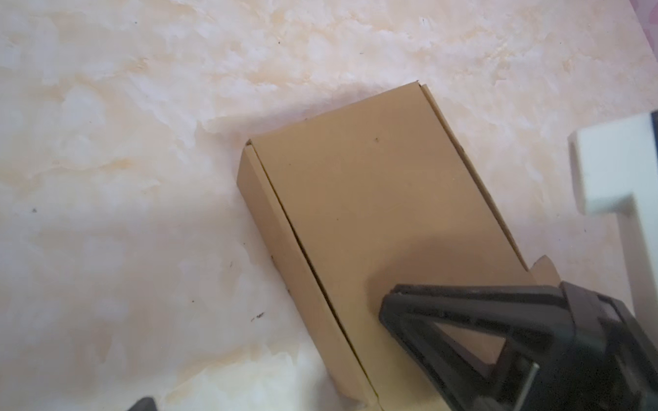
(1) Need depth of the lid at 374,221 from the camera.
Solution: 0.207 m.
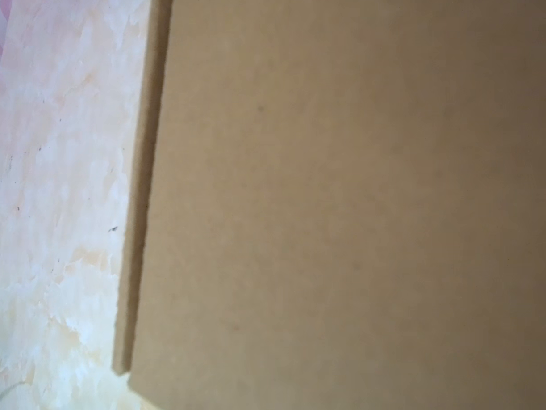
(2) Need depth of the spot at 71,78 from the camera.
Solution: 0.239 m.
